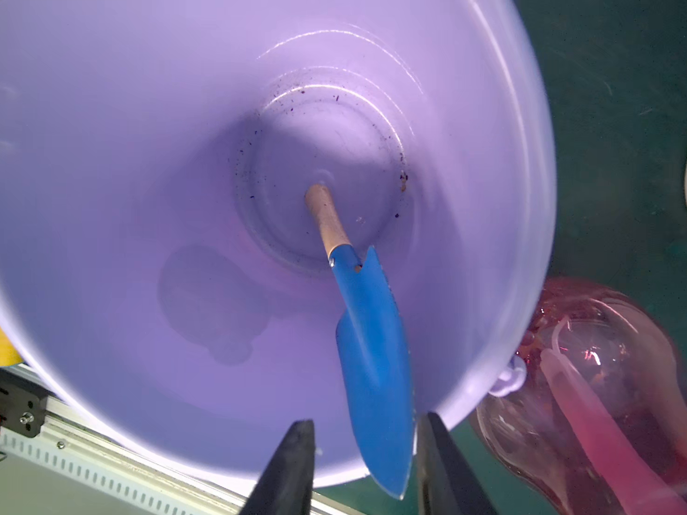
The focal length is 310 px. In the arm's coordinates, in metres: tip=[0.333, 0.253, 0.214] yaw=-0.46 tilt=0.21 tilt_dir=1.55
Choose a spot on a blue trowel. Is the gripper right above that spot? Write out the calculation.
Blue trowel: pixel (373, 417)
Spot straight below the gripper: (373, 259)
Offset right in the picture: about 0.006 m
Offset up in the picture: about -0.013 m
Picture right, in the arm's axes = (cos(yaw), sin(yaw)) = (cos(-0.46), sin(-0.46)) = (0.896, -0.444)
Picture up, in the arm's axes = (-sin(yaw), cos(yaw)) = (0.444, 0.896)
Move = offset right * picture right + offset up * picture up = 0.006 * (0.896, -0.444) + (-0.013) * (0.444, 0.896) = (0.000, -0.014) m
New position = tip + move = (0.333, 0.253) + (0.000, -0.014) = (0.333, 0.239) m
Length of the move = sqrt(0.000^2 + (-0.014)^2) = 0.014 m
Lined up (within 0.02 m)? 0.014 < 0.02, so yes
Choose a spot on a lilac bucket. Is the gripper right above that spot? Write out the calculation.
Lilac bucket: pixel (137, 131)
Spot straight below the gripper: (373, 259)
Offset right in the picture: about -0.118 m
Offset up in the picture: about 0.091 m
Picture right, in the arm's axes = (cos(yaw), sin(yaw)) = (cos(-0.46), sin(-0.46)) = (0.896, -0.444)
Picture up, in the arm's axes = (-sin(yaw), cos(yaw)) = (0.444, 0.896)
Move = offset right * picture right + offset up * picture up = -0.118 * (0.896, -0.444) + 0.091 * (0.444, 0.896) = (-0.065, 0.134) m
New position = tip + move = (0.333, 0.253) + (-0.065, 0.134) = (0.268, 0.387) m
Length of the move = sqrt((-0.065)^2 + 0.134^2) = 0.149 m
Lined up (within 0.02 m)? 0.149 >= 0.02, so no
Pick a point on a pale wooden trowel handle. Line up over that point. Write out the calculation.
Pale wooden trowel handle: pixel (320, 204)
Spot straight below the gripper: (373, 259)
Offset right in the picture: about -0.041 m
Offset up in the picture: about 0.050 m
Picture right, in the arm's axes = (cos(yaw), sin(yaw)) = (cos(-0.46), sin(-0.46)) = (0.896, -0.444)
Picture up, in the arm's axes = (-sin(yaw), cos(yaw)) = (0.444, 0.896)
Move = offset right * picture right + offset up * picture up = -0.041 * (0.896, -0.444) + 0.050 * (0.444, 0.896) = (-0.015, 0.063) m
New position = tip + move = (0.333, 0.253) + (-0.015, 0.063) = (0.318, 0.316) m
Length of the move = sqrt((-0.015)^2 + 0.063^2) = 0.065 m
Lined up before the move (within 0.02 m)? 0.065 >= 0.02, so no
